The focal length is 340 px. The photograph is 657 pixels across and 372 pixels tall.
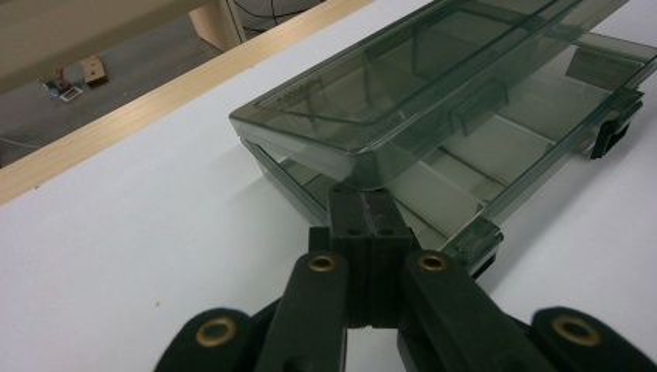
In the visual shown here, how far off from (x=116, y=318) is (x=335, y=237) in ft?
0.516

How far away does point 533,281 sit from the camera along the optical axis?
15.2cm

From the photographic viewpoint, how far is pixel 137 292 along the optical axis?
0.182 m

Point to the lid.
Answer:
[434, 76]

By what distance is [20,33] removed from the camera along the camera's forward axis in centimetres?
113.8

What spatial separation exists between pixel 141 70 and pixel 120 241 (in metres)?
1.999

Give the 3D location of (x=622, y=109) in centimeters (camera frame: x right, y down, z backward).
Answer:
(14.9, -3.9, -16.8)

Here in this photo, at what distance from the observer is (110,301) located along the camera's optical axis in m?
0.181

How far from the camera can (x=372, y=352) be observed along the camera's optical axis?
0.472 ft

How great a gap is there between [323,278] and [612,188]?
0.189 meters

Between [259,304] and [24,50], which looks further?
[24,50]

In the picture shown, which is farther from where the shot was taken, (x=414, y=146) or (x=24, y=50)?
(x=24, y=50)

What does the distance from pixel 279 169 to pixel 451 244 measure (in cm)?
9.2

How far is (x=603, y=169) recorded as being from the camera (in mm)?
185

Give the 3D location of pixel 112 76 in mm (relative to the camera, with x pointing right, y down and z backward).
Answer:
(-1202, -611, -1866)

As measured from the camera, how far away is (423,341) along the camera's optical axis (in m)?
0.068

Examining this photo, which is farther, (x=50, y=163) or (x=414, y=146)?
(x=50, y=163)

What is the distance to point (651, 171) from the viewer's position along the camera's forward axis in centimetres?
18.0
